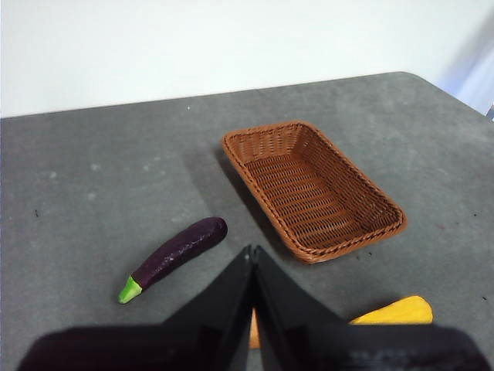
Prompt: Which way is the eggplant from the fingertips, left or right, and how far?
Response: Left by 11 cm.

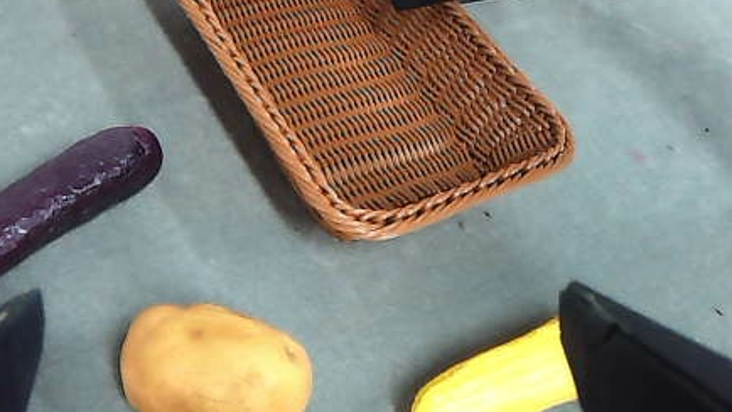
Prompt: Which way is the brown potato from the fingertips, left or right, and how far?
Response: Left by 4 cm.

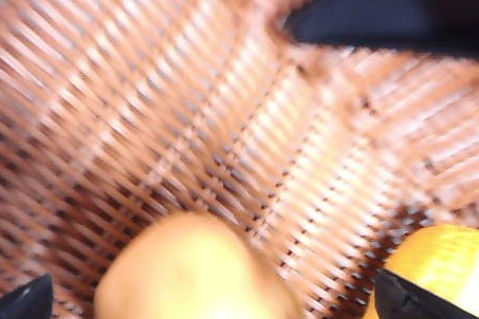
Prompt: Which way is the corn at 440,275 from the fingertips, left or right, and how far?
Response: Right by 9 cm.

